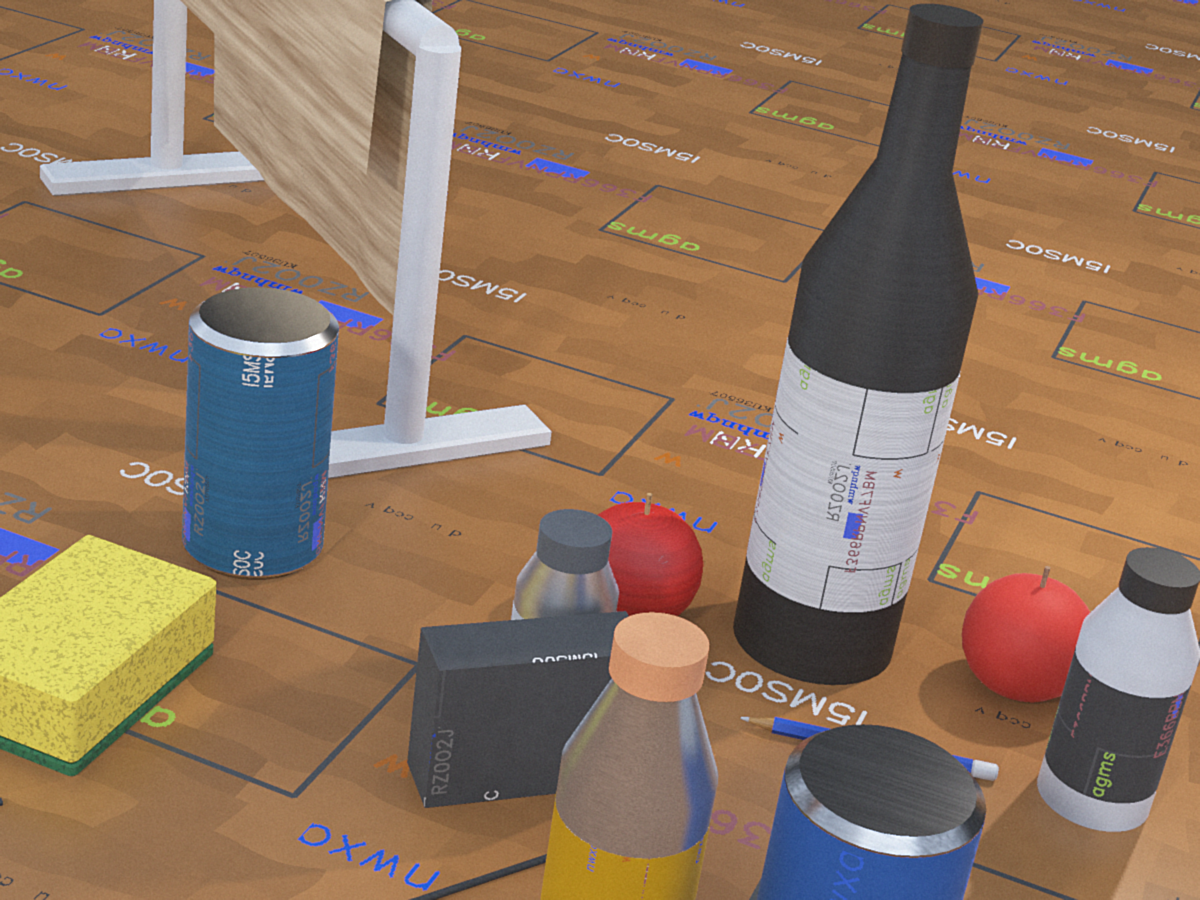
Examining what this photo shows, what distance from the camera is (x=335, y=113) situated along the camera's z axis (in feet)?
3.335

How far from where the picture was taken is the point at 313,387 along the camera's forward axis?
0.881 metres

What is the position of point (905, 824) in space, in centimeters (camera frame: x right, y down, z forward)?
(9.6, 11.8, 62.4)

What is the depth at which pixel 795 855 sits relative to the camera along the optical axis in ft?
2.091

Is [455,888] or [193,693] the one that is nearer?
[455,888]

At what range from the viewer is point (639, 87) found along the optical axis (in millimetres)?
1633

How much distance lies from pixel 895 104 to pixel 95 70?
0.867 metres

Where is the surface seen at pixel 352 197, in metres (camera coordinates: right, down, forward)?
(-0.137, -0.139, 1.098)

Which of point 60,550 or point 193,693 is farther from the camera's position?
point 60,550

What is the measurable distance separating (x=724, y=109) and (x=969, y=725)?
2.709 ft

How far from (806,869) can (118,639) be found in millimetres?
312

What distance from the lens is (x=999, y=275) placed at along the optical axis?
1.370 m

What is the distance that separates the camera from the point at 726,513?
103.1 centimetres

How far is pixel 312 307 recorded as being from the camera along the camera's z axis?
0.900 meters

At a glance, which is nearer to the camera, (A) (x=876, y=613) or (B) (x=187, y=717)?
(B) (x=187, y=717)

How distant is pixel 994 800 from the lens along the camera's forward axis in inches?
33.24

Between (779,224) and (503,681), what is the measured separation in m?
0.697
